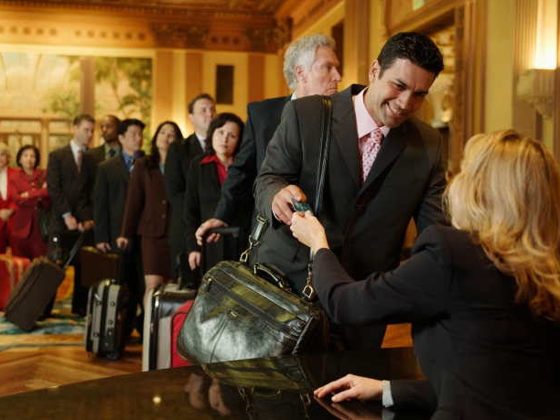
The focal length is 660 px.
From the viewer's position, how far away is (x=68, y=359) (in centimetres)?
493

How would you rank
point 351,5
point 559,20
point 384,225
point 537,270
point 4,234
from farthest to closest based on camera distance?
point 351,5
point 4,234
point 559,20
point 384,225
point 537,270

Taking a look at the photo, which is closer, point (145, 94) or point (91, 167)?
point (91, 167)

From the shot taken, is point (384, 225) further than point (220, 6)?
No

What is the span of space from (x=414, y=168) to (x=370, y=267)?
1.16 feet

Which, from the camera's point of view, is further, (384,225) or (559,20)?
(559,20)

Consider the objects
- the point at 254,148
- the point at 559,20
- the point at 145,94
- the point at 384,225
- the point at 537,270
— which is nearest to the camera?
the point at 537,270

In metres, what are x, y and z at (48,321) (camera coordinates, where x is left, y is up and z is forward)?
(2.25, -1.08, 6.35)

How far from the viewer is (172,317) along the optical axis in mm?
3281

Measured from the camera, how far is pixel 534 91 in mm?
6051

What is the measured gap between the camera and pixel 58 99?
15.8 meters

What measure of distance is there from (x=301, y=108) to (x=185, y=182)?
8.55 ft

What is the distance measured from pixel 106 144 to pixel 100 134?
9.61m

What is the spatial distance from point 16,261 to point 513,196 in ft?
20.8

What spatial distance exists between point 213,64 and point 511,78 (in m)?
10.8

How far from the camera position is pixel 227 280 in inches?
78.0

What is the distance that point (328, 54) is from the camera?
3132 millimetres

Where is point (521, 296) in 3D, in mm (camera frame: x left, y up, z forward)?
(-430, -153, 1182)

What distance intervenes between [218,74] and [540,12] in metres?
11.3

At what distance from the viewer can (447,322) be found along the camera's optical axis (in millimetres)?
1235

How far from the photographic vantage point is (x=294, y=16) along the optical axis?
1578 centimetres

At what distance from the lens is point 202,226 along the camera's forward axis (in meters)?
3.23

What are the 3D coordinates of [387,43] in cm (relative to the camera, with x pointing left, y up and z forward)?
(-33, 51, 201)
